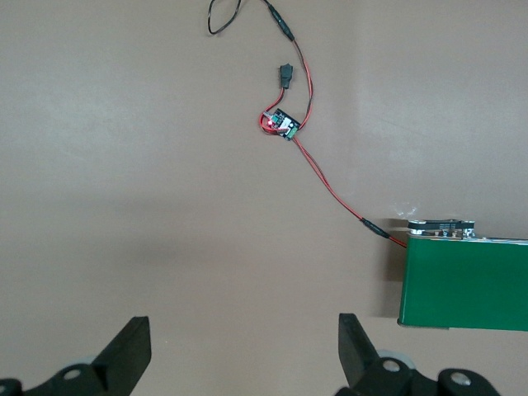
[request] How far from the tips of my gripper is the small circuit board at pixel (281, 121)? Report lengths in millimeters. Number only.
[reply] 430
